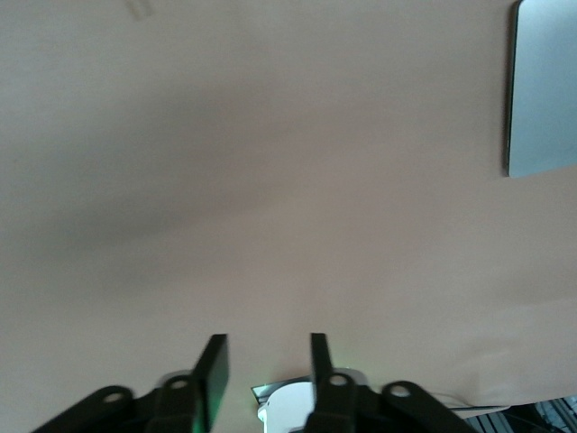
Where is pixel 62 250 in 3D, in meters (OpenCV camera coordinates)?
(-0.327, 0.043, 0.496)

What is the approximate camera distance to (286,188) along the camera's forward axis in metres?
0.464

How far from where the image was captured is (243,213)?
0.479 metres

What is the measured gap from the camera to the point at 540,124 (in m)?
0.429

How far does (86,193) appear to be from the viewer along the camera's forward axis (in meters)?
0.454

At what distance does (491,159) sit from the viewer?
45.5 centimetres

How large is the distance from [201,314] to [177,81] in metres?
0.358

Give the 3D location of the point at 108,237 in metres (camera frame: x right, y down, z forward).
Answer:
(-0.257, 0.024, 0.489)

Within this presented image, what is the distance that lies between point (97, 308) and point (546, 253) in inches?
28.06

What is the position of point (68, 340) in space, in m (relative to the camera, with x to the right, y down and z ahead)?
(-0.378, 0.204, 0.588)

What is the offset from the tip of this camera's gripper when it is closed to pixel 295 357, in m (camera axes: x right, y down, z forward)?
(0.018, 0.188, 0.471)

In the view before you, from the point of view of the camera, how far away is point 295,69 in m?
0.390

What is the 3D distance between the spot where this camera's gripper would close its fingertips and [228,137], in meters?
0.314

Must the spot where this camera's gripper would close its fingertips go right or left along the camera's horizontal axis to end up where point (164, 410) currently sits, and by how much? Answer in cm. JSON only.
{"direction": "left", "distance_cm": 2.6}

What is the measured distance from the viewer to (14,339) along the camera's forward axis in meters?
0.581

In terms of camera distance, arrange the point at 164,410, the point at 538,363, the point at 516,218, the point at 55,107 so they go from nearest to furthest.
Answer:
the point at 164,410 → the point at 55,107 → the point at 516,218 → the point at 538,363

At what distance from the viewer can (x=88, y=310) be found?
557mm

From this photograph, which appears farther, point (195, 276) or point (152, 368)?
point (152, 368)

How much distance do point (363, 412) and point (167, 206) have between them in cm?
41.6

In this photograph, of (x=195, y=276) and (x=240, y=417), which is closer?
(x=195, y=276)

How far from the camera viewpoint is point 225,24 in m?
0.365

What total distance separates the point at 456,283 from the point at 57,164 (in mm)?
599

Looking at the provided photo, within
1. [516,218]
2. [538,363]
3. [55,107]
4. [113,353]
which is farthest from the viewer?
[538,363]

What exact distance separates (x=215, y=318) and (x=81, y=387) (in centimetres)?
32.0

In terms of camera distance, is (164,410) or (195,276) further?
(195,276)

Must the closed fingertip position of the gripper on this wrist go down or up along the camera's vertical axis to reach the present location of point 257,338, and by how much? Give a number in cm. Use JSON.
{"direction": "down", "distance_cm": 14.3}

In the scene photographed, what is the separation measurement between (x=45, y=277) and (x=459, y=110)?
620 millimetres
